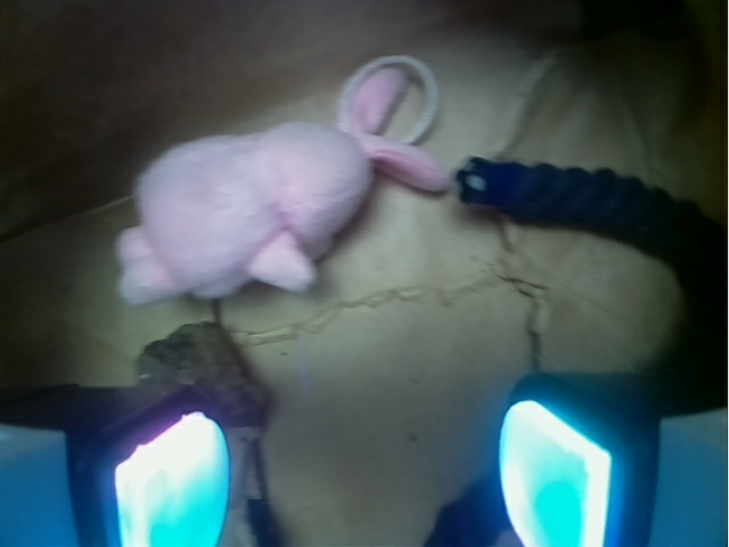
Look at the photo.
Input: What depth would a depth sensor at the camera report for point (636, 260)? A rough figure will do.
Output: 119 millimetres
Input: Range to point (287, 437)? A rough figure will do.
Output: 127 millimetres
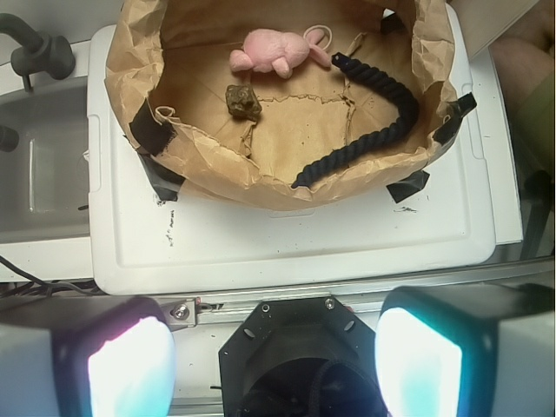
Input: What depth would a depth sensor at the camera report for point (316, 84)? A rough figure will do.
Output: 297 millimetres
Input: Range to point (282, 43)? A rough figure will do.
Output: 263 millimetres
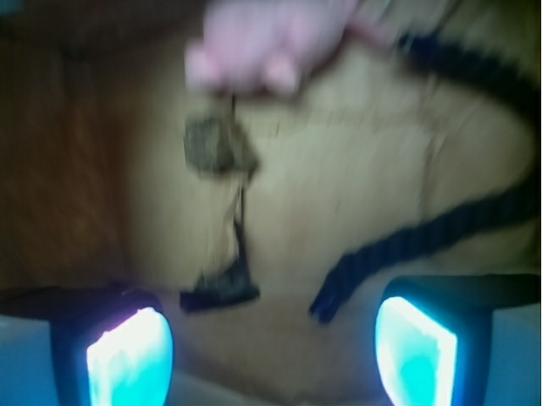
Input: What depth would a depth sensor at the camera report for point (507, 219)? A rough figure will do.
Output: 132 millimetres
Input: Range to point (60, 174)? A rough figure will do.
Output: 157 millimetres
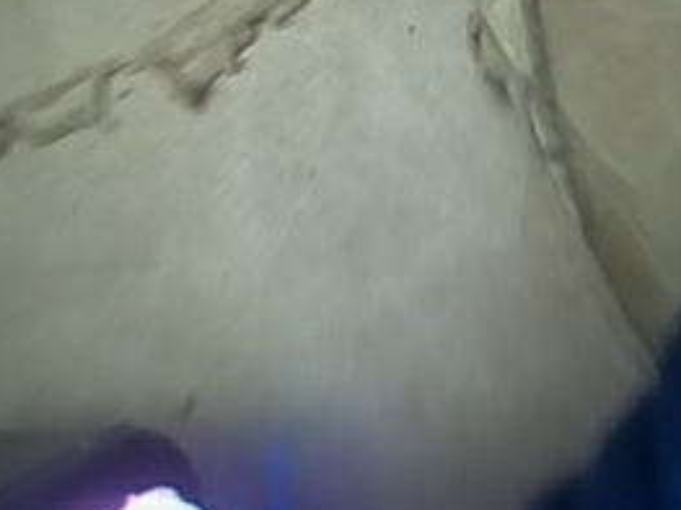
Input: What depth would a depth sensor at the camera report for point (576, 355)? A rough figure will do.
Output: 77 millimetres
Input: Range to point (138, 42)? A rough figure will do.
Output: 83 millimetres
